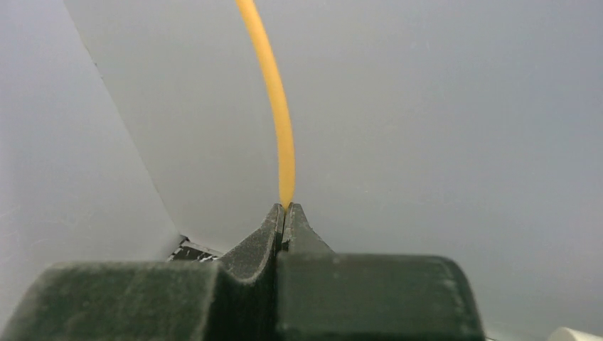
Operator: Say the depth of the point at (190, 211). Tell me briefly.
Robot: The distance between the lens and the point at (190, 211) is 0.828 m.
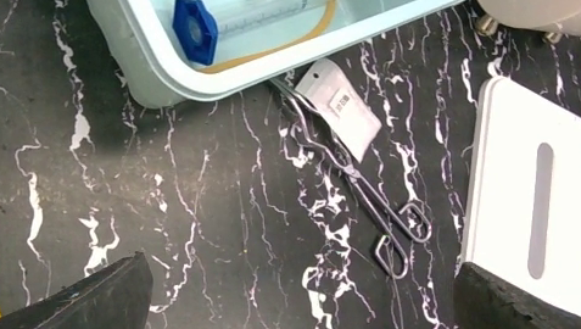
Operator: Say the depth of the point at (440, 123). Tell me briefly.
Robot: The distance between the lens and the point at (440, 123) is 0.587 m.
